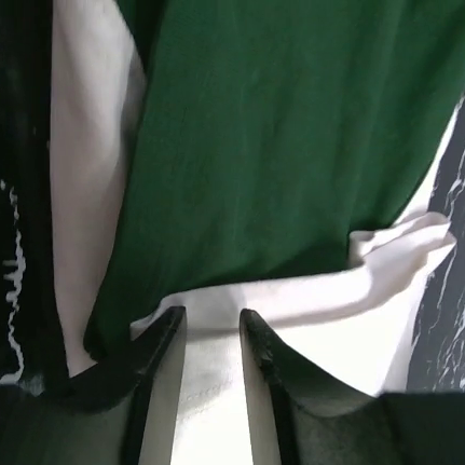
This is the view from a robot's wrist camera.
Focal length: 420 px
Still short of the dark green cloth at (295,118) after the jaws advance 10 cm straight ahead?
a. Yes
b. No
b

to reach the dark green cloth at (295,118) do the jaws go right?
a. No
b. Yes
b

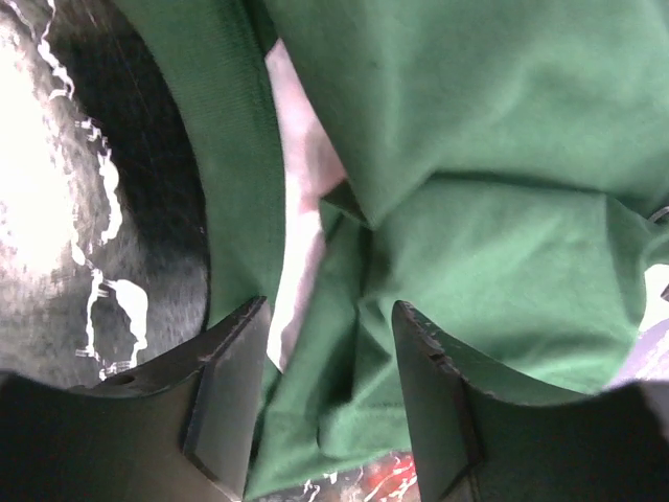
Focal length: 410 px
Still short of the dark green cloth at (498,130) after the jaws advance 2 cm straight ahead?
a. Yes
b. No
a

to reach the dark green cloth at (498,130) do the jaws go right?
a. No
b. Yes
b

